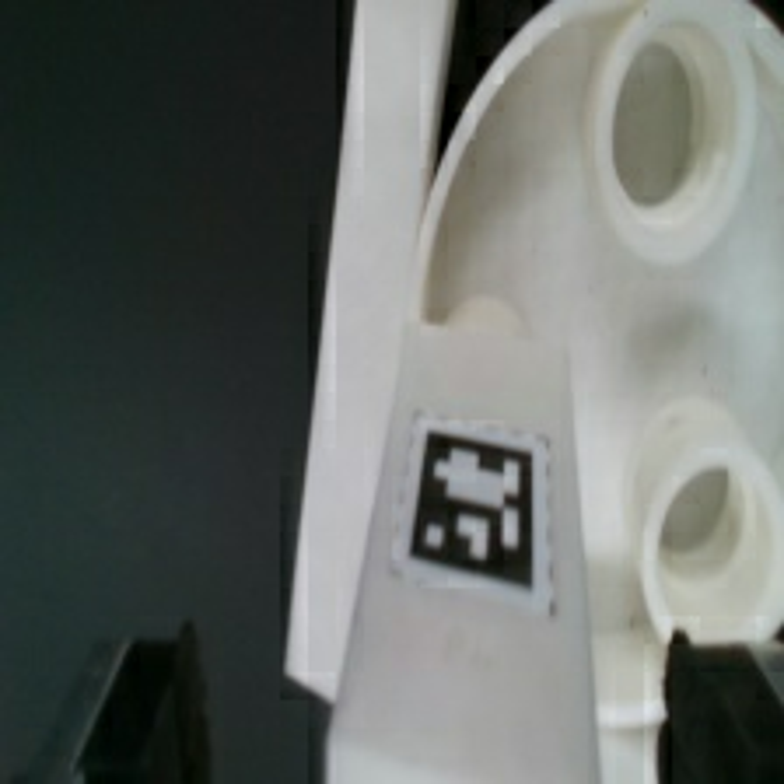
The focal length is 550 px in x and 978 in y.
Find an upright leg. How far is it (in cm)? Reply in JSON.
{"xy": [404, 386], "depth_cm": 11.8}
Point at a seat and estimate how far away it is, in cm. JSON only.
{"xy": [701, 316], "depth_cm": 14.7}
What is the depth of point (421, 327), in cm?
12.9
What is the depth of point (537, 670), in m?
0.082
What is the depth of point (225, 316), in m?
0.176
